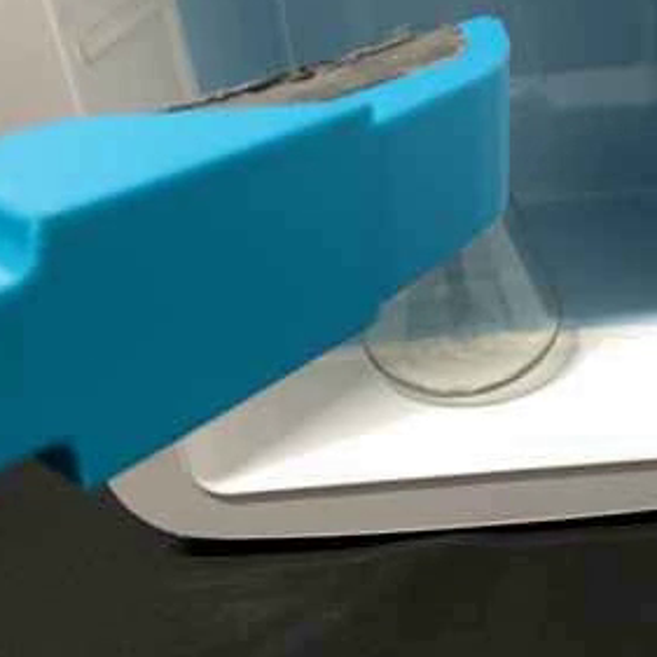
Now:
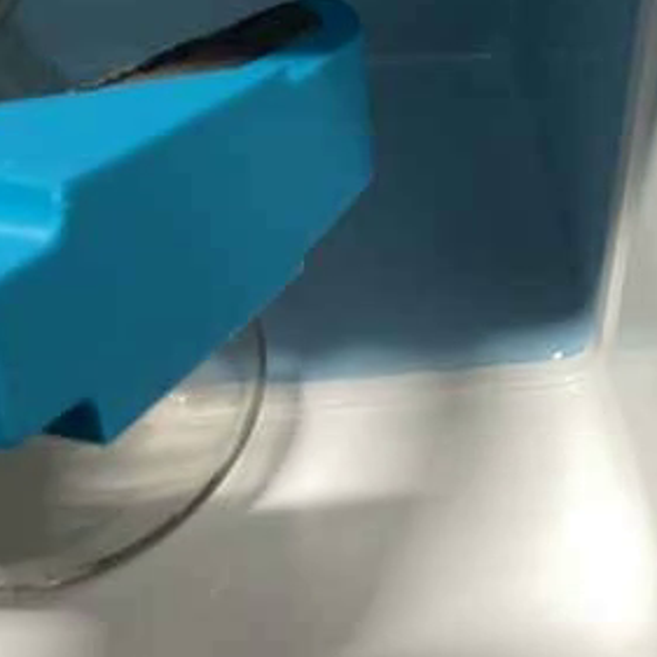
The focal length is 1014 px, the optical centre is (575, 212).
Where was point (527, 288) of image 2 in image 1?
out of view
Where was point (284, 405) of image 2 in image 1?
[571, 338]
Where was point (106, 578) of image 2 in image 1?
[492, 399]
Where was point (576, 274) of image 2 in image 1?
out of view
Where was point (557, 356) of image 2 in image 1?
out of view
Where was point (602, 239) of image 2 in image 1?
out of view
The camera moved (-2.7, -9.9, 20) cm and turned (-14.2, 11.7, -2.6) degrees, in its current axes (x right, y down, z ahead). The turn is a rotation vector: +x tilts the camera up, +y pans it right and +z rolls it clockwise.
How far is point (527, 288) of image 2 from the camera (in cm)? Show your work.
In image 1: out of view, so can't triangulate
Depth by eye ≈ 26.1 cm
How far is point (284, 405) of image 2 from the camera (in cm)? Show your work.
In image 1: (571, 338)
Lens distortion: small
Without the rotation = (571, 338) rotated by (14.2, -11.7, 2.6) degrees = (360, 79)
Disparity in y = 79 − 405 = -326 px
Pixels from centre = 79 − 212 = -133 px
Depth = (focal length × move down − pixels from centre × move ahead) / disparity = (1014 × (-9.9) − (-133) × 20) / (-326) = (-10038.6 − (-2660)) / (-326) = -7378.6 / (-326) = 22.6 cm
